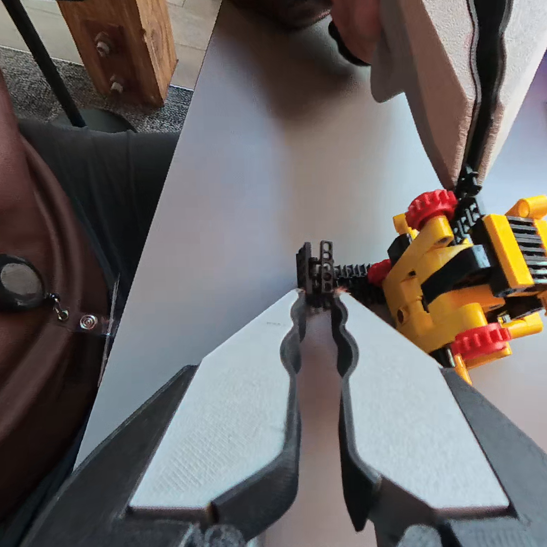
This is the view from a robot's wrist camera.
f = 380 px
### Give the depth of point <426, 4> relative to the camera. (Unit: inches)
4.8 inches

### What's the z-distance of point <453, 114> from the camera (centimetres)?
12.4 centimetres

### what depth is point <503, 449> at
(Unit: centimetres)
6.5 centimetres

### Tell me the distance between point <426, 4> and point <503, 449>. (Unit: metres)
0.126 metres

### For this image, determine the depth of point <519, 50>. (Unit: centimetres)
12.4 centimetres

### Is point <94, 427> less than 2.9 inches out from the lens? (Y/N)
N

